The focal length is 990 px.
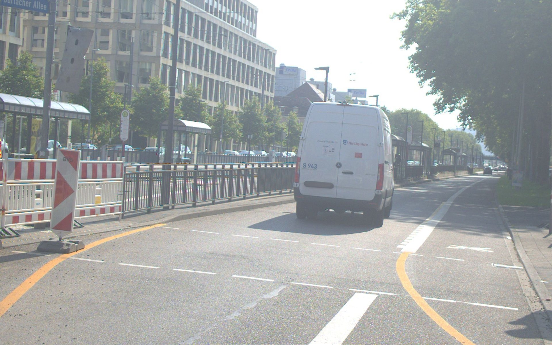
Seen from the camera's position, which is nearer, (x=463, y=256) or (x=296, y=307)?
(x=296, y=307)

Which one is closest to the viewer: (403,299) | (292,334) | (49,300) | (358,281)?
(292,334)

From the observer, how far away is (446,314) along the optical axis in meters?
9.91

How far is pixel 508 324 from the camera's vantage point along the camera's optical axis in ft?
31.3

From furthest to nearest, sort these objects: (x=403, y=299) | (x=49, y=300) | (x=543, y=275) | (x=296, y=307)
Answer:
(x=543, y=275) > (x=403, y=299) > (x=296, y=307) > (x=49, y=300)

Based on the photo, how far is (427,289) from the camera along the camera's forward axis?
11.6 m

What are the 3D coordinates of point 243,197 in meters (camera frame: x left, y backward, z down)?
(0.81, -25.77, 0.73)

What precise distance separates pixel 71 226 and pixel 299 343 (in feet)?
17.6

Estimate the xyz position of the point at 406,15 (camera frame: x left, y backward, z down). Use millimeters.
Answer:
(-6483, -48381, -7465)

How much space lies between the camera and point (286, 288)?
10.8 m

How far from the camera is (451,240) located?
64.0 ft

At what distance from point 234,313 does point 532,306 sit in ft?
12.6

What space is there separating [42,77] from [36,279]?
6079 cm

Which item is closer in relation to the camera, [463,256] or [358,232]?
[463,256]

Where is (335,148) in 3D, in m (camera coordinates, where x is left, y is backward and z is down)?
(-1.29, -20.88, -0.43)

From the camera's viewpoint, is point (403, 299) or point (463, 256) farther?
point (463, 256)

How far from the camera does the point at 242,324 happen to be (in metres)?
8.50

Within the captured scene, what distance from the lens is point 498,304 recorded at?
1096 centimetres

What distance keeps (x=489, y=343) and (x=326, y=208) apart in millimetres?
13815

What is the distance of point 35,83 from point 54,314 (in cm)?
6282

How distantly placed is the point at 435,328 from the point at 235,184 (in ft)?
50.0

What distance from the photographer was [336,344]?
804 centimetres

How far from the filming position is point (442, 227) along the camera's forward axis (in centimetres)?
2278
